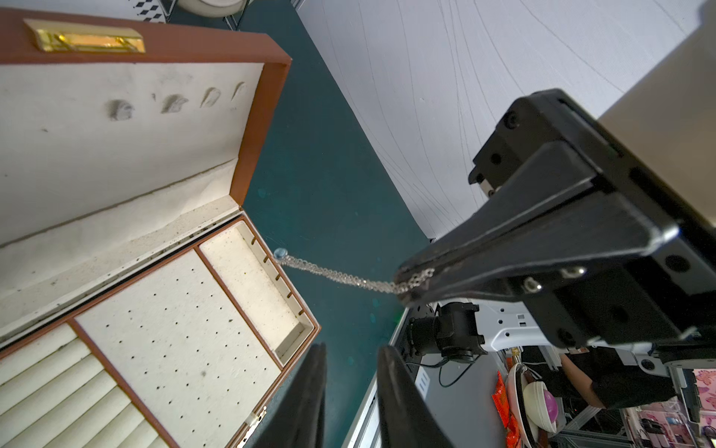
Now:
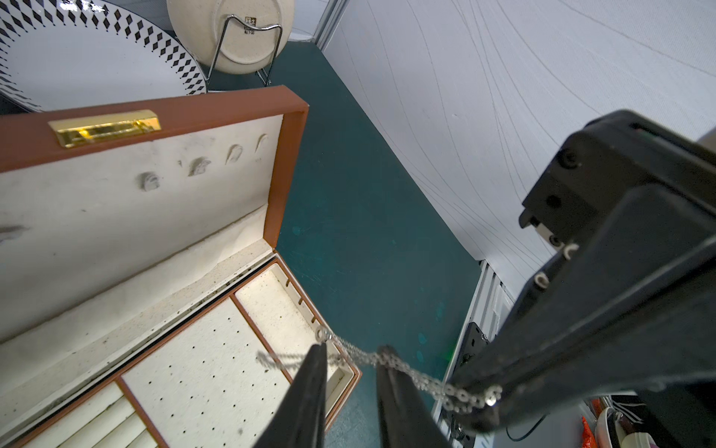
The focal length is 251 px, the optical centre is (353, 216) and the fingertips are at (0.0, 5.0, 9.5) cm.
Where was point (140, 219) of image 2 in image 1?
[105, 151]
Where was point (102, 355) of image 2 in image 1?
[50, 296]
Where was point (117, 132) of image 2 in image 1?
[100, 45]
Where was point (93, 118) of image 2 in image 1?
[74, 25]
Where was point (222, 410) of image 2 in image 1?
[185, 354]
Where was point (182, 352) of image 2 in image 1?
[142, 298]
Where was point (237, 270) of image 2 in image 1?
[201, 224]
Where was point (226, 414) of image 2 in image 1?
[189, 358]
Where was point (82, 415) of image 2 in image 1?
[30, 354]
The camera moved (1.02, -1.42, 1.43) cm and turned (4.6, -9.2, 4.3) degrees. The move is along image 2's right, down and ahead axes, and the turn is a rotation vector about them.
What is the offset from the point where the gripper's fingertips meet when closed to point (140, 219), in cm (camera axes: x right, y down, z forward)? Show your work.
Match in image 1: (105, 151)
Lens distortion: small
With the camera's turn undone = (105, 151) rotated by (-4.6, 9.2, -4.3) degrees = (174, 194)
Parallax in x = 174 - 140 = 34 px
Pixels from centre = 174 - 353 = -179 px
Depth = (focal length · move right - pixels from centre · move ahead) / parallax = (251 · 1.02 - (-179) · 1.43) / 34 = (256.02 - (-255.97)) / 34 = 511.99 / 34 = 15.1 cm
Right of the camera = (x - centre x) · depth / focal length = (140 - 353) · 15.1 / 251 = -12.8 cm
Down from the camera = (y - centre y) · depth / focal length = (219 - 216) · 15.1 / 251 = 0.2 cm
From the fingertips = (right, down, depth) - fingertips = (-12.8, 0.2, 15.1) - (0.0, 5.0, 9.5) = (-12.8, -4.8, 5.6) cm
If I closed now, would that point be between the fingertips? no
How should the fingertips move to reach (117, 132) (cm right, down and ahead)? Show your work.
Match in image 1: (100, 45)
Lens distortion: small
With the camera's turn undone = (100, 45) rotated by (-4.6, 9.2, -4.3) degrees = (170, 107)
Parallax in x = 170 - 117 = 53 px
Pixels from centre = 170 - 353 = -183 px
Depth = (focal length · move right - pixels from centre · move ahead) / parallax = (251 · 1.02 - (-183) · 1.43) / 53 = (256.02 - (-261.69)) / 53 = 517.71 / 53 = 9.8 cm
Right of the camera ≈ -9.2 cm
Down from the camera ≈ -3.1 cm
From the fingertips = (right, down, depth) - fingertips = (-9.2, -3.1, 9.8) - (0.0, 5.0, 9.5) = (-9.2, -8.1, 0.3) cm
If I closed now, would that point be between the fingertips? no
